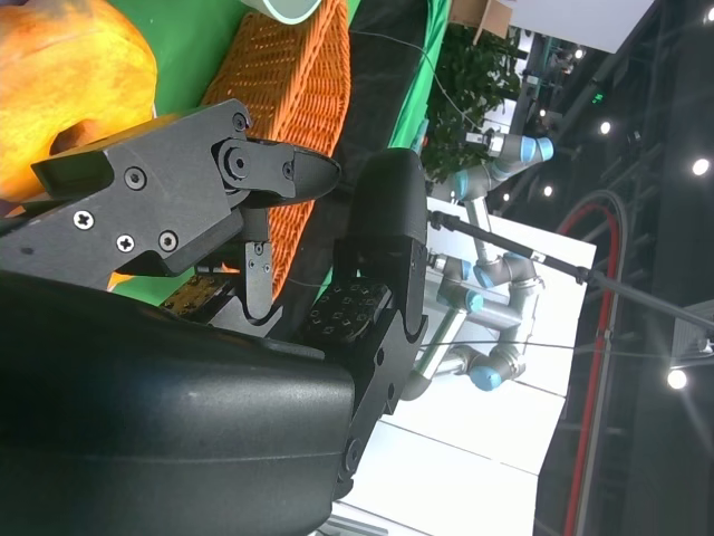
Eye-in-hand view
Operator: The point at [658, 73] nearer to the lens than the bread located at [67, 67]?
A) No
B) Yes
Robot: A
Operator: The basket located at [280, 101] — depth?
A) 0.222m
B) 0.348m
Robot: B
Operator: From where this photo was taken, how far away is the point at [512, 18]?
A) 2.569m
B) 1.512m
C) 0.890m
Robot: A
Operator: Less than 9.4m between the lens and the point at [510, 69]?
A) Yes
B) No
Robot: A
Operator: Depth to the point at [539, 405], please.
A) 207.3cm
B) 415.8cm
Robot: A
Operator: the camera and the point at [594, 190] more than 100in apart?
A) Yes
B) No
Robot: A
